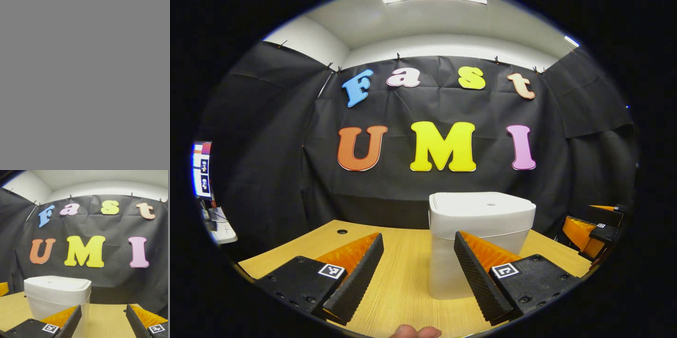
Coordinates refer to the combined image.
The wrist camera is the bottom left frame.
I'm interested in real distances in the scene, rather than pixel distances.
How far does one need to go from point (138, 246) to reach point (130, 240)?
83 millimetres

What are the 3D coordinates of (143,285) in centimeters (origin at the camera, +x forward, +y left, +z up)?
(59.5, -47.2, -28.5)

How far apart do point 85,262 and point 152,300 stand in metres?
0.704

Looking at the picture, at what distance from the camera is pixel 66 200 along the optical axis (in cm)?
107.3

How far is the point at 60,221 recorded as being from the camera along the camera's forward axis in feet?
3.157

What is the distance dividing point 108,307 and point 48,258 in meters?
0.728

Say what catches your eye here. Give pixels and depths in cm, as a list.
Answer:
- bin (57,300): 20.1 cm

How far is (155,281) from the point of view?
1.866ft

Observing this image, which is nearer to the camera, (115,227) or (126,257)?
(126,257)

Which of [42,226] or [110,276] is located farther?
[42,226]

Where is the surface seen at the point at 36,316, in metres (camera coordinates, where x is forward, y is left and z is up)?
(0.209, 0.177, -0.217)

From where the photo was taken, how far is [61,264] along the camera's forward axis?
0.826 m

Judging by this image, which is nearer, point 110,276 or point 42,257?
point 110,276

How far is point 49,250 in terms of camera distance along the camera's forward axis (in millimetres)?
886

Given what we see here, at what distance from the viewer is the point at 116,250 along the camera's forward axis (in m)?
0.733

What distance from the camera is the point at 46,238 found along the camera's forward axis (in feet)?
3.056

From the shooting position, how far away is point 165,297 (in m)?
0.476

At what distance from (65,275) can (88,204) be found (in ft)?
2.942
